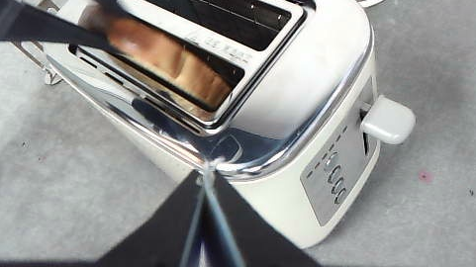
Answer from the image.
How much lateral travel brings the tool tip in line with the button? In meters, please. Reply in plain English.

0.114 meters right, roughly.

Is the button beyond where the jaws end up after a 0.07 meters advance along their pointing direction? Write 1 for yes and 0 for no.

1

